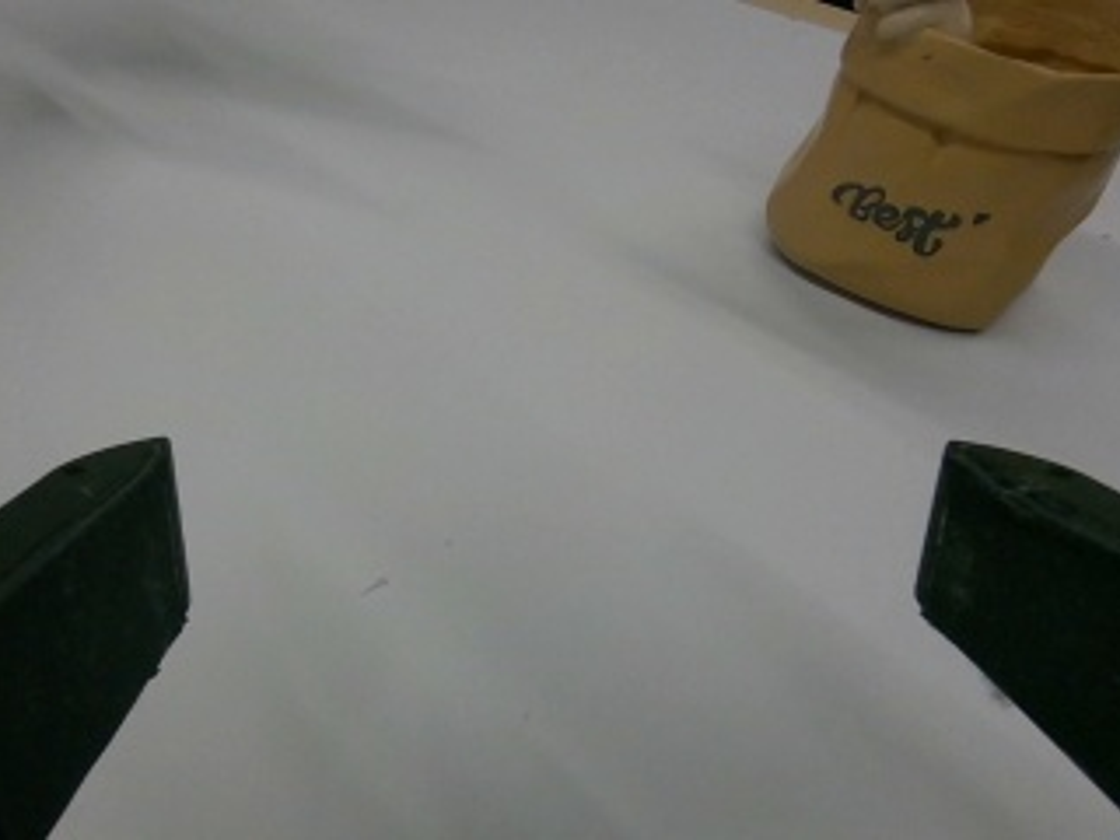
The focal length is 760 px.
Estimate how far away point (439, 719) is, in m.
0.143
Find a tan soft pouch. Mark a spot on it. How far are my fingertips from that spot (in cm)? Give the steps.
Where the fingertips would meet: pixel (545, 463), depth ≈ 11.2 cm
Tan soft pouch: pixel (971, 166), depth ≈ 19.1 cm
Ahead = object depth − fingertip depth = 19.1 − 11.2 = 7.9 cm
Right of the fingertips ≈ 11.4 cm
Down from the fingertips ≈ -7.0 cm
Straight-line distance = √(ahead² + right² + down²) = √(7.9² + 11.4² + (-7.0)²) = 15.5 cm
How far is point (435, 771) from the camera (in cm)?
13.6
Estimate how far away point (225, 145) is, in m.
0.299
